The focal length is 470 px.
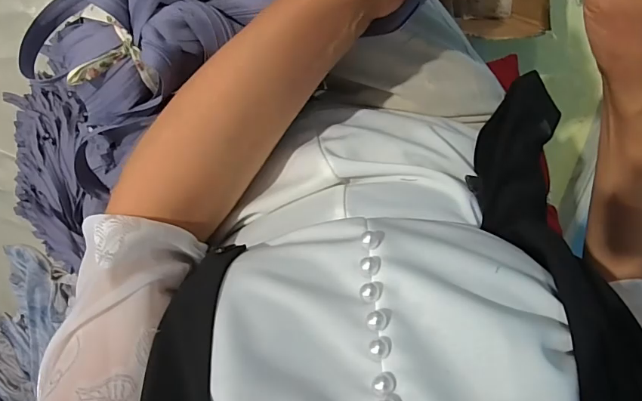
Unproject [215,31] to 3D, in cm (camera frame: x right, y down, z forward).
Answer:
(-7.0, -11.5, 29.3)

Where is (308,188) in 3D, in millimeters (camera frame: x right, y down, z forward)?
(-8, -8, 317)

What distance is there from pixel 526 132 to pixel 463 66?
7.9cm

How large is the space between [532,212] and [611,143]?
85 mm

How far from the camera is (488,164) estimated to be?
1.113 ft

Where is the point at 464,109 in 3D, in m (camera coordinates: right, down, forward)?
(0.120, -0.077, 0.373)

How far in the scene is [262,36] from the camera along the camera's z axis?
0.844ft

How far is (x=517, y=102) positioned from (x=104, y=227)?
35.3 centimetres

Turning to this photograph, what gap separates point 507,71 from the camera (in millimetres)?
489

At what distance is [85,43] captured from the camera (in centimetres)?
32.9

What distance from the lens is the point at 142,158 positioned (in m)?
0.284

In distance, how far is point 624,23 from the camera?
0.700 ft

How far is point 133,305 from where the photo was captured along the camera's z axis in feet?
0.775

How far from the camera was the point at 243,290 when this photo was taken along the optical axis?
8.83 inches

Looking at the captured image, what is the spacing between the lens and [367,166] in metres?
0.312

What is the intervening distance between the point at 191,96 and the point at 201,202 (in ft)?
0.223
